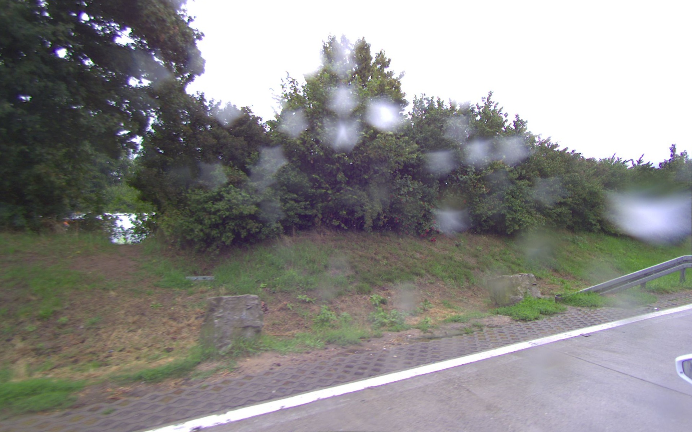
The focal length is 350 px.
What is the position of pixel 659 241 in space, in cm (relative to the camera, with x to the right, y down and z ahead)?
(1414, 101, 1615)

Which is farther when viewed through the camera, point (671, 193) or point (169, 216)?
point (671, 193)

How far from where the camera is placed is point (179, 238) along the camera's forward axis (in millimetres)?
7842

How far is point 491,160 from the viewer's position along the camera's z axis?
1121cm

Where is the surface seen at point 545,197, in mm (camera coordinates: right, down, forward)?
(7051, -721, 12729)

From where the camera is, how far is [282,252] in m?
7.91

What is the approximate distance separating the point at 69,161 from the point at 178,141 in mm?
2471

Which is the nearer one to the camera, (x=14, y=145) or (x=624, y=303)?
(x=14, y=145)

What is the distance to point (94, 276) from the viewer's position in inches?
235

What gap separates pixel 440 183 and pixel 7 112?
10563 millimetres

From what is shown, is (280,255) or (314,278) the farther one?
(280,255)

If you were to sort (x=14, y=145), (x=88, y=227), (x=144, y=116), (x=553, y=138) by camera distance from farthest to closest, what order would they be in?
1. (x=553, y=138)
2. (x=144, y=116)
3. (x=88, y=227)
4. (x=14, y=145)

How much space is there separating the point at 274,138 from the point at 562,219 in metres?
11.3

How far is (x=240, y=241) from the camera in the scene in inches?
328

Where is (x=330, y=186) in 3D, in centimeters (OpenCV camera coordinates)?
(-49, -85, 976)

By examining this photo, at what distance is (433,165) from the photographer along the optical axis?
414 inches

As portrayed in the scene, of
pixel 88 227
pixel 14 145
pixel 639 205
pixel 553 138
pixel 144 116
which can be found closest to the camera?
pixel 14 145

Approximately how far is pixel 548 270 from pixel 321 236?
23.0 feet

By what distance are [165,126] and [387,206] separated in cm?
591

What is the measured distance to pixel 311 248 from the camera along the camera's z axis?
8338 mm

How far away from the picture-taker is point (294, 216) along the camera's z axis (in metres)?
8.67

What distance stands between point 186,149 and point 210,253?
257 centimetres

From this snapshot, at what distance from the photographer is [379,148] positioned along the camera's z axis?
9.16 meters
